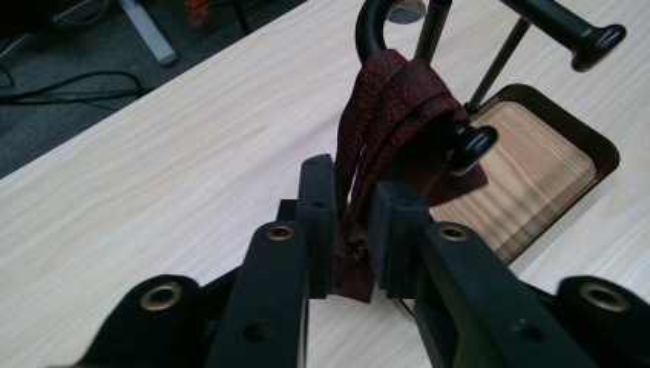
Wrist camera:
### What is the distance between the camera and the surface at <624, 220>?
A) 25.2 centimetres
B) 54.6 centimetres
A

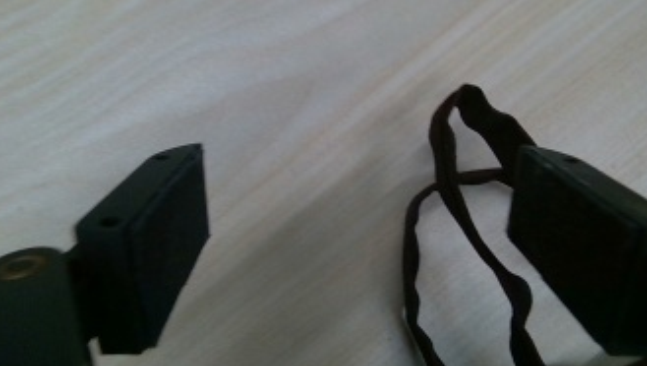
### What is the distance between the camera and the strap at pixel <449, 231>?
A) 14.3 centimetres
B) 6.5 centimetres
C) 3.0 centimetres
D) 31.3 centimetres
A

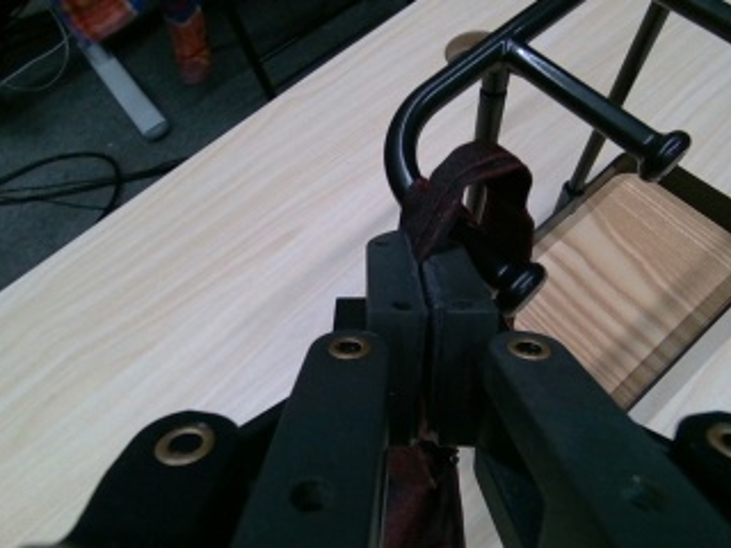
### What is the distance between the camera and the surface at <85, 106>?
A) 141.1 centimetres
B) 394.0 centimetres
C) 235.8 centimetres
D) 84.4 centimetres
A

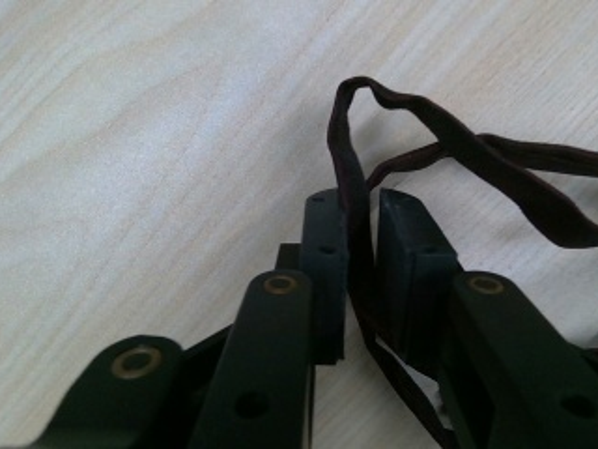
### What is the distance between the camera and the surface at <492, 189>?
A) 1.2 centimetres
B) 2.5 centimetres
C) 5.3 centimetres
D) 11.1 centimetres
D

